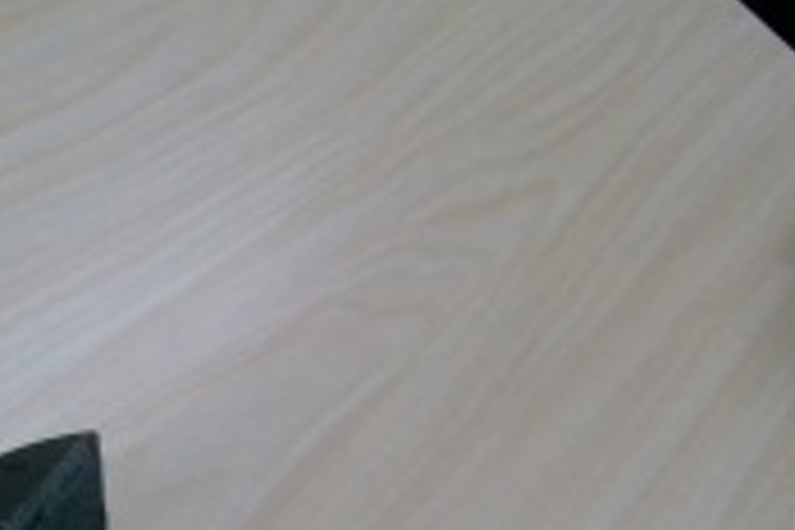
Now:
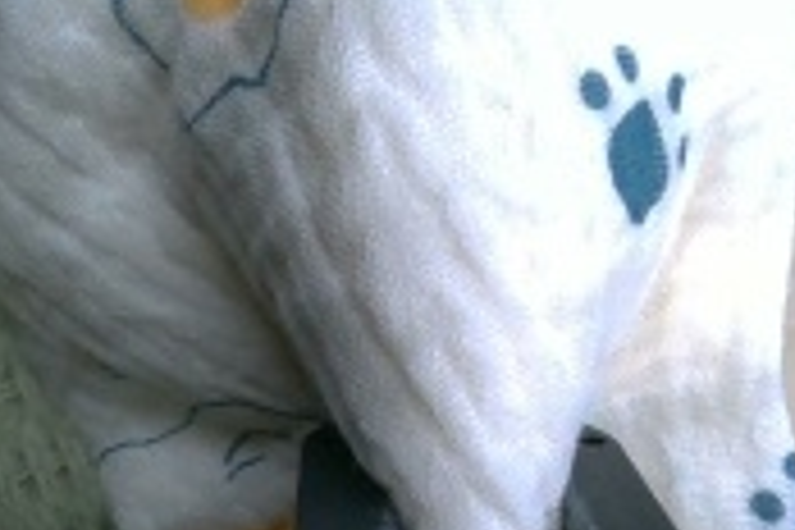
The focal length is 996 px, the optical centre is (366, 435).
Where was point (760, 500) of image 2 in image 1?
moved
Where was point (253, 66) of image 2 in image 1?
out of view
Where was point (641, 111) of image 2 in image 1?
out of view
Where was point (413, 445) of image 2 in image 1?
moved
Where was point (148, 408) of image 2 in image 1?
out of view
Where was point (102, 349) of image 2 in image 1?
out of view
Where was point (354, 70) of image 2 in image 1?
out of view
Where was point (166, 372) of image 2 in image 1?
out of view
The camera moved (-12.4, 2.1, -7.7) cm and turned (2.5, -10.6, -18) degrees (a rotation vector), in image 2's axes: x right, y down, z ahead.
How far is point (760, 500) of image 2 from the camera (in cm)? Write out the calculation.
Match in image 1: it moved, so can't triangulate
Depth ≈ 11.2 cm
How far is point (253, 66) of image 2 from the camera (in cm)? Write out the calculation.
Match in image 1: out of view, so can't triangulate
Depth ≈ 8.3 cm
